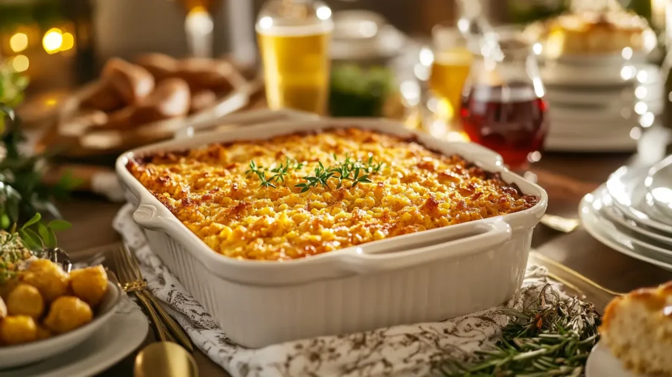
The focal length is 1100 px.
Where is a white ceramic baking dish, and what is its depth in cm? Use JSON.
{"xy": [352, 270], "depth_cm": 77.4}
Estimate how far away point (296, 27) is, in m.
1.27
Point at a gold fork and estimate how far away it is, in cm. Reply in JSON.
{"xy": [148, 298], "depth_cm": 90.3}
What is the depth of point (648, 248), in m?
0.90
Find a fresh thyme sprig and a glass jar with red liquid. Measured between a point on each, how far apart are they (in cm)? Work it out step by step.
Fresh thyme sprig: at (320, 172), depth ~ 93.0 cm
Glass jar with red liquid: at (506, 104), depth ~ 112.1 cm
Gap in the image plane ~ 20.1 cm
Depth gap = 112.1 - 93.0 = 19.1 cm
Straight-line distance = sqrt(gap in the image plane**2 + depth gap**2) = sqrt(20.1**2 + 19.1**2) = 27.7 cm
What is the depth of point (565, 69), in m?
1.24
